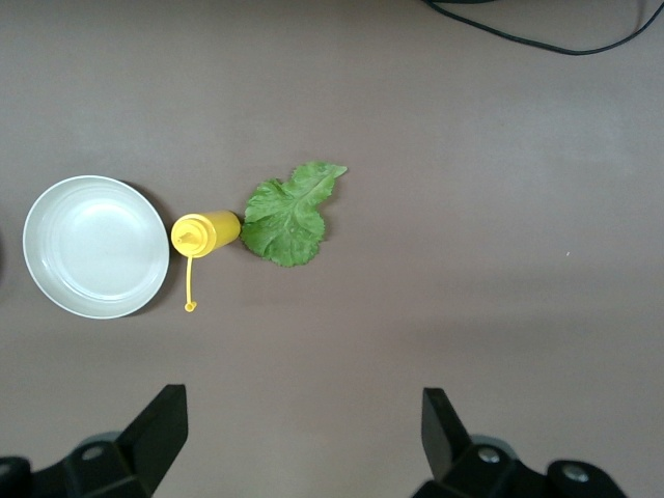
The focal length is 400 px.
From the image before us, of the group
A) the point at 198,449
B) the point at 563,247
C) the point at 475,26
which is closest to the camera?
the point at 475,26

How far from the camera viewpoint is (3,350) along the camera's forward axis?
0.589m

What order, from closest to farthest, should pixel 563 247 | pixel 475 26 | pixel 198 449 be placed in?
pixel 475 26 → pixel 563 247 → pixel 198 449

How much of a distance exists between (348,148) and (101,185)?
0.340 m

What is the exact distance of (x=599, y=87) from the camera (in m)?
0.542

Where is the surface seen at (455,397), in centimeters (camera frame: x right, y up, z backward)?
(18.3, -22.2, -60.4)

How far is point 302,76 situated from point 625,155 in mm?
460

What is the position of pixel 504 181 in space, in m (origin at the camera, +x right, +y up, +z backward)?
(0.237, 0.097, -0.559)

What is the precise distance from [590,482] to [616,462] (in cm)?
70.9

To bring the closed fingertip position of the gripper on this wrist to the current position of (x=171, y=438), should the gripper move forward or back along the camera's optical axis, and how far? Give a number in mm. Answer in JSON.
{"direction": "back", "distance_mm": 28}

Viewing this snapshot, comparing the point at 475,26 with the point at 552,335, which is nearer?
the point at 475,26

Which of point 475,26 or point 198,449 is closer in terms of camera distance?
point 475,26

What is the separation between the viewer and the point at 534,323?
588 mm

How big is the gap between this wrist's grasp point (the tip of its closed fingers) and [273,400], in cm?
47.7

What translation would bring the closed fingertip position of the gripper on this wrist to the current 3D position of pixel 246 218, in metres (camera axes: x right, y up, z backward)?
(-0.108, 0.103, -0.377)

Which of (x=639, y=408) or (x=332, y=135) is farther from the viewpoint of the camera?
(x=639, y=408)

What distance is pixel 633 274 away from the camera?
0.578 m

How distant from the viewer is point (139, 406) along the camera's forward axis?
603 millimetres

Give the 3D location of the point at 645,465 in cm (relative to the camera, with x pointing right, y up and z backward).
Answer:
(48.5, -33.5, -62.2)

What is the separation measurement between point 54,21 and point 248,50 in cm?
25.7

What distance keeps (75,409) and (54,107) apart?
44.0 cm

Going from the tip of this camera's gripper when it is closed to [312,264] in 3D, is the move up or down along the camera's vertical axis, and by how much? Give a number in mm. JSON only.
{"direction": "up", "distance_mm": 41}

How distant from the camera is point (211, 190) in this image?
558 millimetres

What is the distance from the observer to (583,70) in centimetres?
53.8

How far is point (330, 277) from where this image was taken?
577mm

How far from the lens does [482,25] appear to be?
1.736 feet

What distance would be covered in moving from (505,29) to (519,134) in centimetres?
13.9
